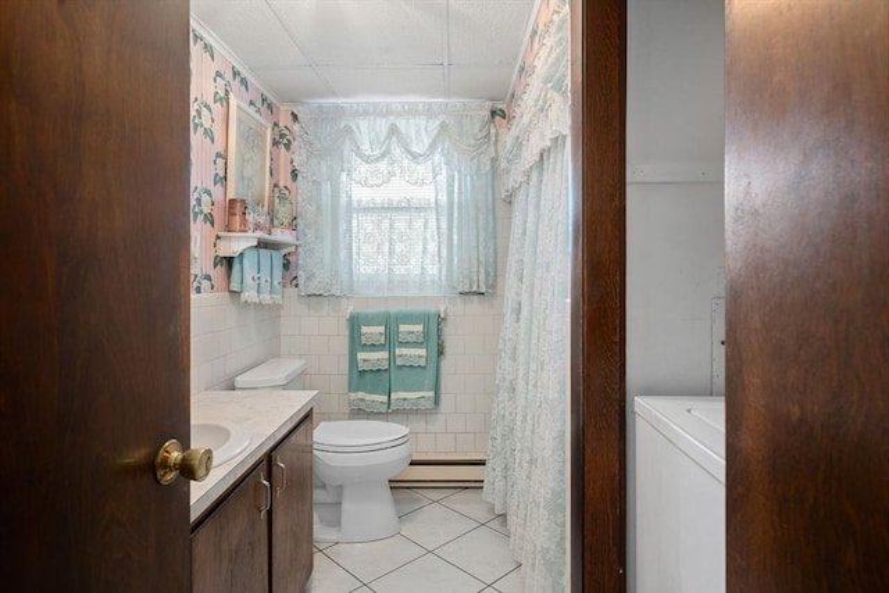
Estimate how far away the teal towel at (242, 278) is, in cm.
233.0
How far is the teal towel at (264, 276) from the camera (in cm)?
244.7
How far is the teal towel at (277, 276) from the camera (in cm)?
256.8
